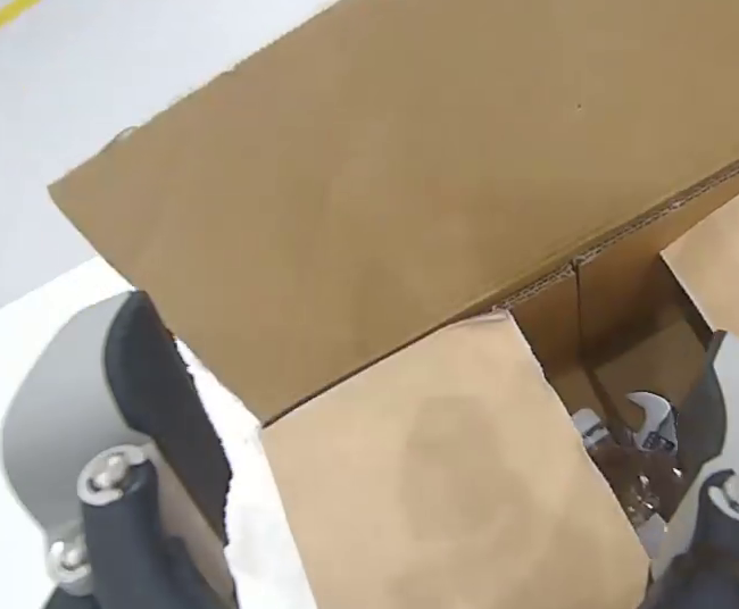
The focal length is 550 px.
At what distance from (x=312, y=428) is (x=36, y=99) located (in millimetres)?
1906

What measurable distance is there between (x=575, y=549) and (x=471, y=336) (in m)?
0.087

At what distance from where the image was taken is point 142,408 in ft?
0.311

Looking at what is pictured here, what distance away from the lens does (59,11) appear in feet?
6.022

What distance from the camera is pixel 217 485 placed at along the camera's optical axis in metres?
0.112

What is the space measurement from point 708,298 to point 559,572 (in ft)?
0.372

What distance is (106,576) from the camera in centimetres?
7.3

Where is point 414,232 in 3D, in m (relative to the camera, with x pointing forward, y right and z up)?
(0.214, 0.018, 0.028)

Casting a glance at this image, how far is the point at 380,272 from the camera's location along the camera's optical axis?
0.731ft

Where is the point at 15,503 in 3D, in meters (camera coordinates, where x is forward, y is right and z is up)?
(0.489, -0.302, -0.170)

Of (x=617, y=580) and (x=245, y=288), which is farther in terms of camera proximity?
(x=245, y=288)

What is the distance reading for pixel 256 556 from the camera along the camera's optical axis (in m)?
0.396

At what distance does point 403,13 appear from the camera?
175 millimetres

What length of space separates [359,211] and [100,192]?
3.72 inches

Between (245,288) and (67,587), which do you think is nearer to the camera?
(67,587)

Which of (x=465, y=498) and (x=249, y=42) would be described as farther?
(x=249, y=42)

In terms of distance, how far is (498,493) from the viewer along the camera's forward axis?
0.634 ft
